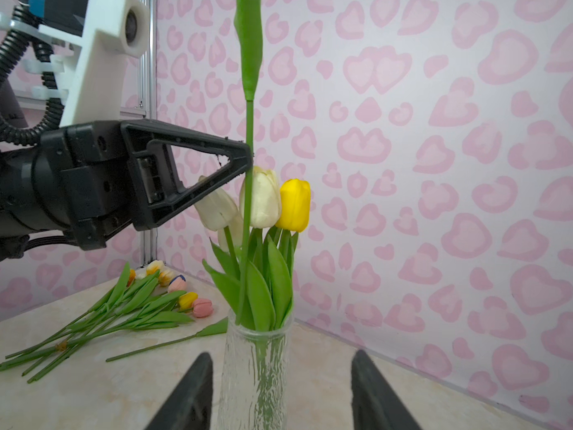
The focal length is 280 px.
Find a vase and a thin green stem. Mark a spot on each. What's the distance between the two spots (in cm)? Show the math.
Vase: pixel (251, 412), depth ≈ 26.5 cm
Thin green stem: pixel (248, 174), depth ≈ 20.0 cm
Difference across the image ≈ 20.5 cm
Depth difference = 26.5 − 20.0 = 6.5 cm
Distance = √(difference across the image² + depth difference²) = √(20.5² + 6.5²) = 21.5 cm
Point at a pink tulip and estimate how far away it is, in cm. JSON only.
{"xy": [201, 307], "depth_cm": 58.6}
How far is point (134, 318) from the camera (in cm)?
53.2
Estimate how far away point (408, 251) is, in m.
0.519
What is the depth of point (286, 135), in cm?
61.1
